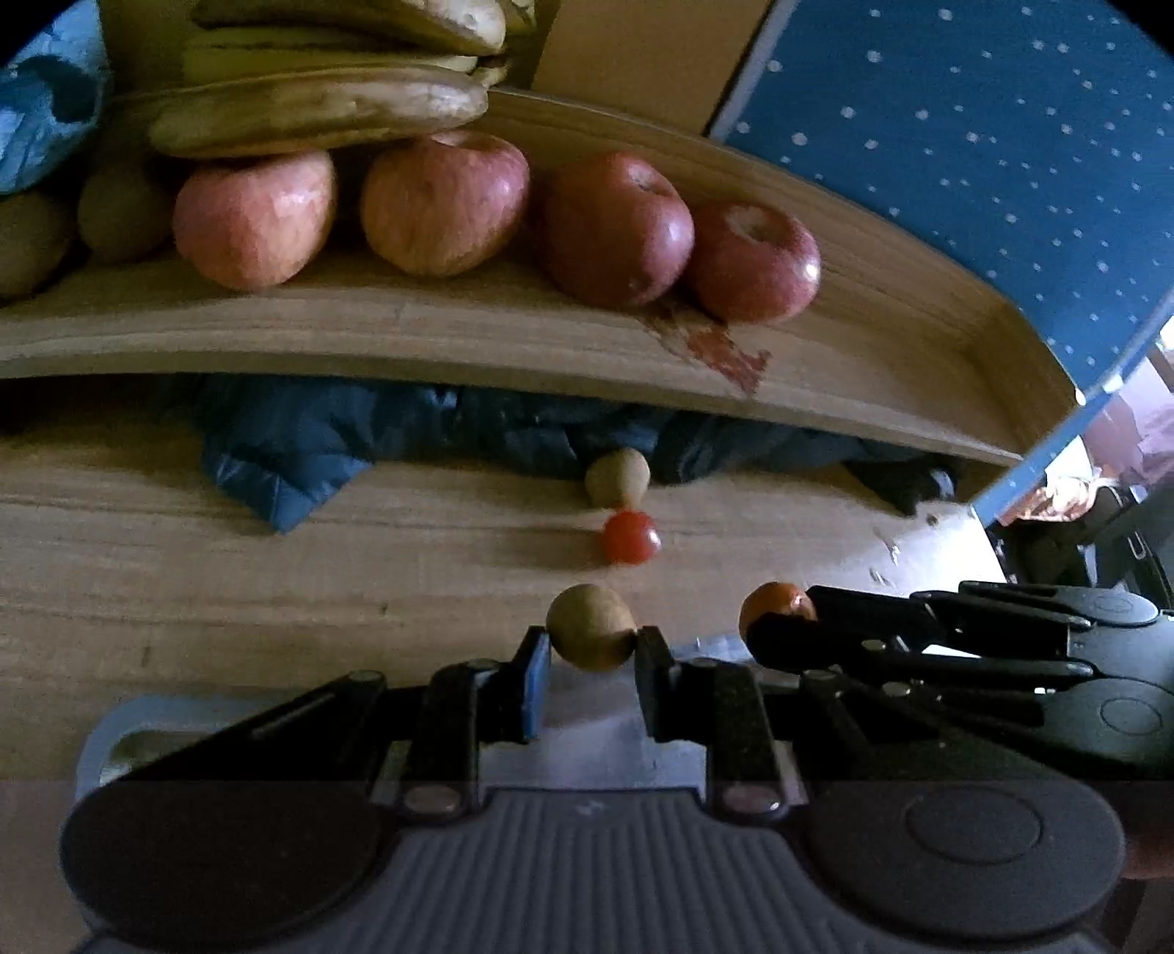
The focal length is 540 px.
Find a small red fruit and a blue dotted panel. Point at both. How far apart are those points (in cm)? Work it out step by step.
Small red fruit: at (629, 538), depth ~ 23.0 cm
Blue dotted panel: at (991, 169), depth ~ 22.6 cm
Offset in the image plane ~ 33.4 cm
Depth offset = 23.0 - 22.6 = 0.4 cm
Straight-line distance = sqrt(offset in the image plane**2 + depth offset**2) = sqrt(33.4**2 + 0.4**2) = 33.4 cm
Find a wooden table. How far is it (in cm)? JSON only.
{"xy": [221, 588], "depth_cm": 17.5}
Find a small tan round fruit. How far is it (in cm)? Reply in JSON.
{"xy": [589, 626], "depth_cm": 15.2}
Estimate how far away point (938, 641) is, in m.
0.16
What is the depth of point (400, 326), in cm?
18.4
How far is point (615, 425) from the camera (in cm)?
23.9
